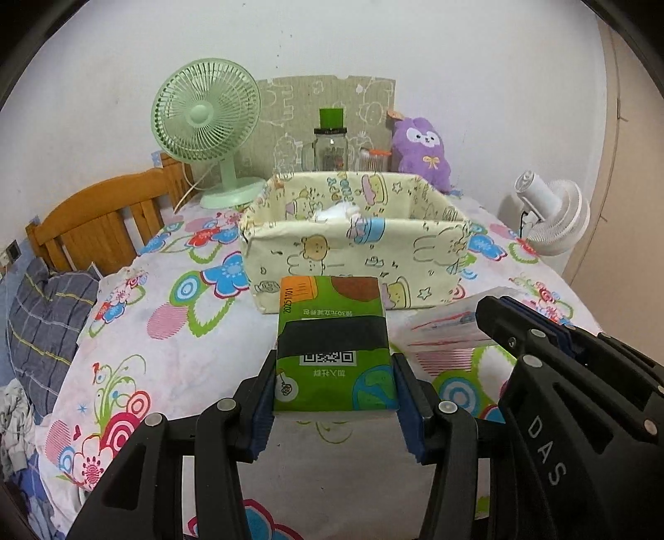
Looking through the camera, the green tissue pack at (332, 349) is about 11cm away.
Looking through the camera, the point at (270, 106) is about 51cm away.
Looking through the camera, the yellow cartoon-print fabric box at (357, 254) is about 20cm away.
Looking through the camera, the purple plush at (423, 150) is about 51cm away.
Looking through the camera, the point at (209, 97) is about 30cm away.
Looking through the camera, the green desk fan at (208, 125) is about 34cm away.
